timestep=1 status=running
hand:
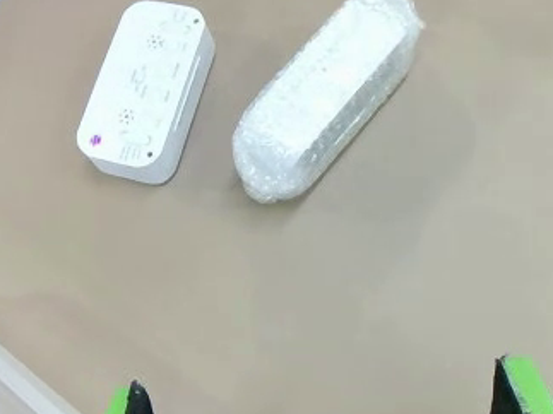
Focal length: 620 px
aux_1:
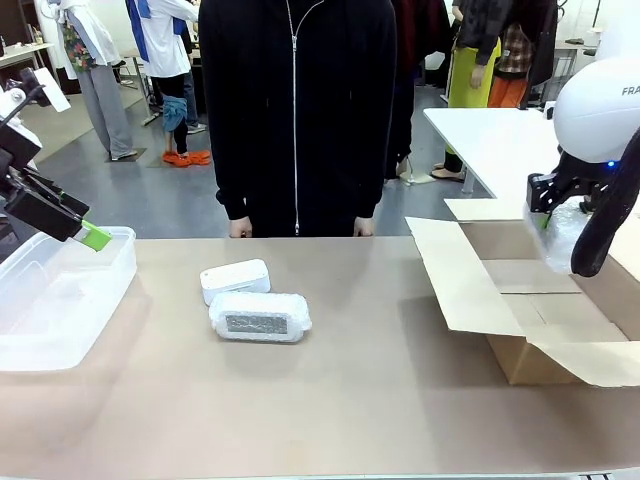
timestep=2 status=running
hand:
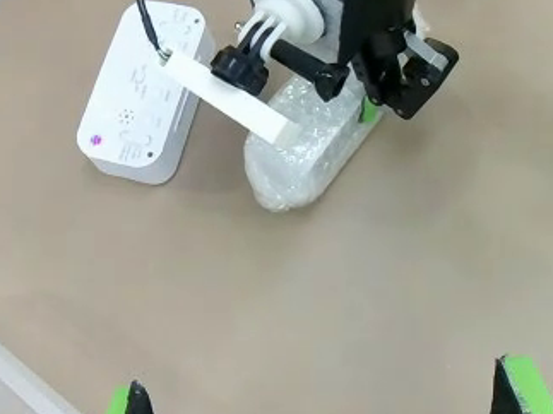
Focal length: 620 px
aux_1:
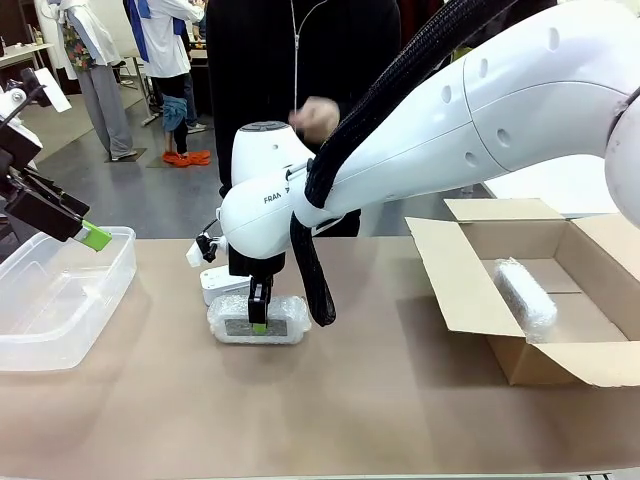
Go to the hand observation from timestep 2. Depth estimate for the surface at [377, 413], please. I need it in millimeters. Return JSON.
{"answer_mm": 425}

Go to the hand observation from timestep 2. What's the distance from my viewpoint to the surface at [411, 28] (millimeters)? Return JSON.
{"answer_mm": 328}

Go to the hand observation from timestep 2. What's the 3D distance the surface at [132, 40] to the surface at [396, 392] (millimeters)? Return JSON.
{"answer_mm": 329}

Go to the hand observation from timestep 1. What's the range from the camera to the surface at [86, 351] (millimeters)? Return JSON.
{"answer_mm": 451}

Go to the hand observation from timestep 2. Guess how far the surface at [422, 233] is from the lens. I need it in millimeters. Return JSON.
{"answer_mm": 453}

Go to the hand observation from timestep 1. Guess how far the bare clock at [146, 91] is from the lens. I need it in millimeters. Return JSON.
{"answer_mm": 447}

